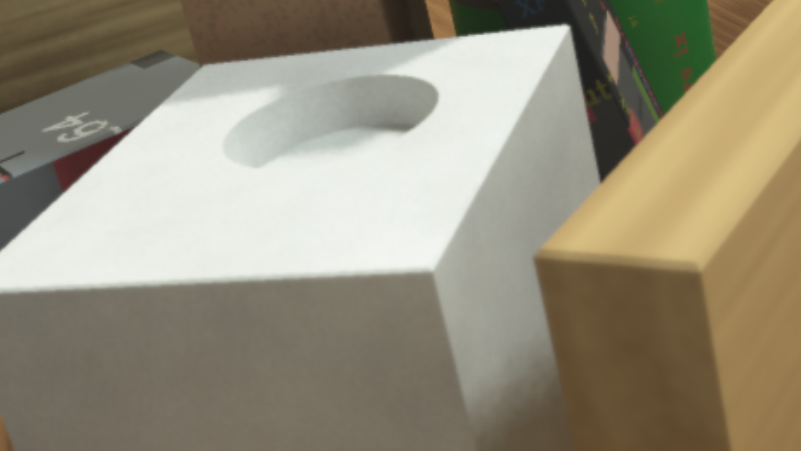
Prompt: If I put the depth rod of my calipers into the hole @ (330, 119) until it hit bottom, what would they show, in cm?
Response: 1.0

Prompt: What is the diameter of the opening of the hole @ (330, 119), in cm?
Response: 3.9

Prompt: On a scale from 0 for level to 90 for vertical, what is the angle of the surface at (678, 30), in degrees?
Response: 90

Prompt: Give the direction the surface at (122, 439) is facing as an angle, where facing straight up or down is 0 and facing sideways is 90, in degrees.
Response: 90

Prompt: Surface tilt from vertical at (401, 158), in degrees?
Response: 90

